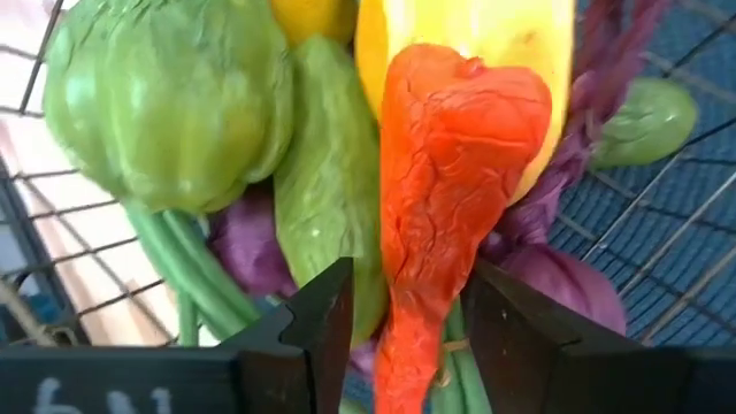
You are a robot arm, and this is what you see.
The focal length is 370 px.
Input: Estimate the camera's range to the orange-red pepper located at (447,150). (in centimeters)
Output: 7.2
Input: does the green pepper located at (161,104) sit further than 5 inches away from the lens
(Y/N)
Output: N.
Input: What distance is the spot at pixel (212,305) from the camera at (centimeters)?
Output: 13.4
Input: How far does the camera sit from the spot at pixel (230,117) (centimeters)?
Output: 10.1
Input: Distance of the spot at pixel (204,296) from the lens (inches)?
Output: 5.2
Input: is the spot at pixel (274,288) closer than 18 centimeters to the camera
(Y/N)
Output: Y.
